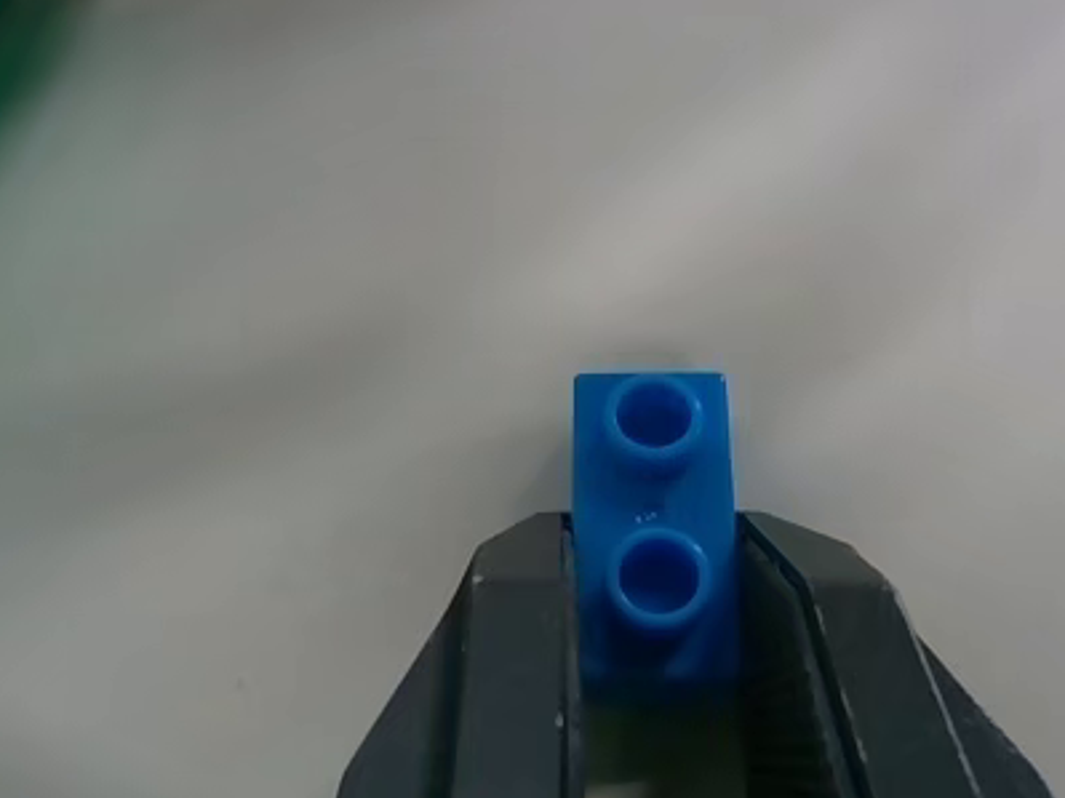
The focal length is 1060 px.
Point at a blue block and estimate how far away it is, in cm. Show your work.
Location: (652, 455)
Opposite edges: (649, 371), (659, 700)
Size in pixels = sqrt((659 - 649)^2 + (700 - 371)^2) = 329 px
Physical size: about 3.0 cm
Depth = focal length * physical size / size in pixels = 1060 * 3.0 / 329 = 9.7 cm
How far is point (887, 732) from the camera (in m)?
0.065
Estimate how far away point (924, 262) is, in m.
0.131
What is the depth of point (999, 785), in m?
0.064
